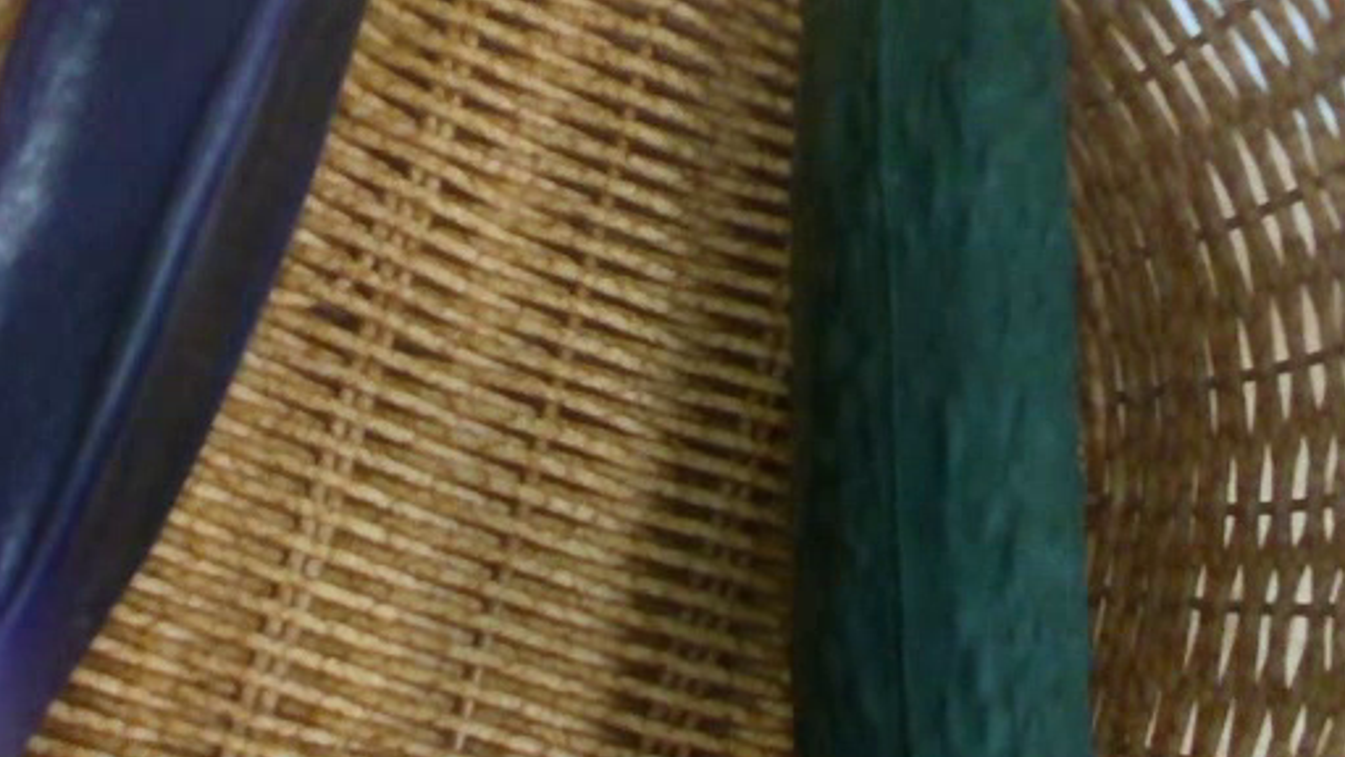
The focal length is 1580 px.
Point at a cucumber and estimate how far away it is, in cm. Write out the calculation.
Position in the image: (939, 532)
Opposite edges: (797, 542), (1083, 532)
Size in pixels = √((1083 - 797)² + (542 - 532)²) = 286 px
Physical size ≈ 3.6 cm
Depth = focal length × physical size / size in pixels = 1580 × 3.6 / 286 = 19.9 cm
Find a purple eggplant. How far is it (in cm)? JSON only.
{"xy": [45, 403], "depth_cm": 20.2}
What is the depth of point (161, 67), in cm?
20.5
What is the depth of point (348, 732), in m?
0.234
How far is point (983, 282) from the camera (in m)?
0.203
